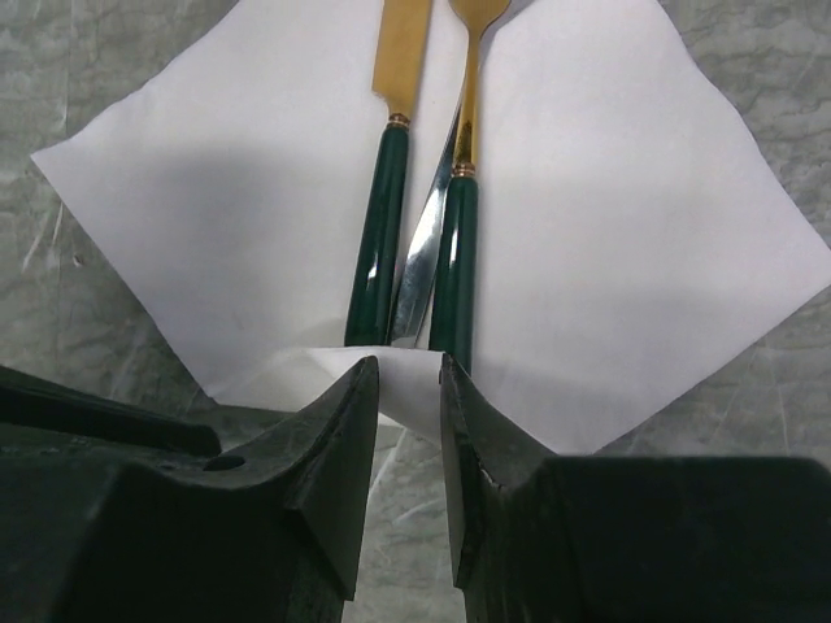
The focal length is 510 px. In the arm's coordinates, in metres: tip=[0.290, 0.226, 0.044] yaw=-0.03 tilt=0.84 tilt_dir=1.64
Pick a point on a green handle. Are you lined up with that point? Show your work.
Green handle: pixel (368, 321)
Where the gripper would land if it went straight down: (413, 365)
Gap right in the image ≈ -0.016 m
Gap up in the image ≈ 0.014 m
Image right, in the arm's axes = (cos(yaw), sin(yaw)) = (cos(-0.03), sin(-0.03)) = (1.000, -0.030)
Image up, in the arm's axes = (-sin(yaw), cos(yaw)) = (0.030, 1.000)
Move = gap right * image right + gap up * image up = -0.016 * (1.000, -0.030) + 0.014 * (0.030, 1.000) = (-0.016, 0.014) m
New position = tip + move = (0.290, 0.226) + (-0.016, 0.014) = (0.274, 0.240) m
Distance to move = sqrt((-0.016)^2 + 0.014^2) = 0.021 m
Lined up (within 0.02 m)? 0.021 >= 0.02, so no
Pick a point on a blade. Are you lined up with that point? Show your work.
Blade: pixel (394, 46)
Where the gripper would land if it went straight down: (413, 365)
Gap right in the image ≈ -0.008 m
Gap up in the image ≈ 0.108 m
Image right, in the arm's axes = (cos(yaw), sin(yaw)) = (cos(-0.03), sin(-0.03)) = (1.000, -0.030)
Image up, in the arm's axes = (-sin(yaw), cos(yaw)) = (0.030, 1.000)
Move = gap right * image right + gap up * image up = -0.008 * (1.000, -0.030) + 0.108 * (0.030, 1.000) = (-0.005, 0.108) m
New position = tip + move = (0.290, 0.226) + (-0.005, 0.108) = (0.285, 0.334) m
Distance to move = sqrt((-0.005)^2 + 0.108^2) = 0.108 m
Lined up (within 0.02 m)? 0.108 >= 0.02, so no
